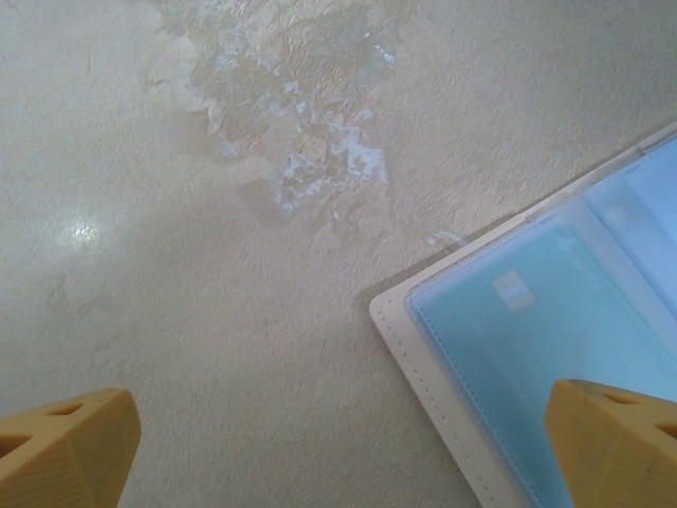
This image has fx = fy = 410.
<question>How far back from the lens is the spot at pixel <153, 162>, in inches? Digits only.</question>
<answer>6.3</answer>
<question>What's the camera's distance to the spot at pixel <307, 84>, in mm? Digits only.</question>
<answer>158</answer>
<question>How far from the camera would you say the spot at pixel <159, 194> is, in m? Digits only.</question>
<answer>0.157</answer>
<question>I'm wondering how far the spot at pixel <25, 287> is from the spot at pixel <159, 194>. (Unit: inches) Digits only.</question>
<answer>2.4</answer>
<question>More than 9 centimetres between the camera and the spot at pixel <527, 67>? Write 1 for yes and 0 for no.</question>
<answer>1</answer>
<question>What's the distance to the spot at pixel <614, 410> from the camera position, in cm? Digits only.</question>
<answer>7.4</answer>
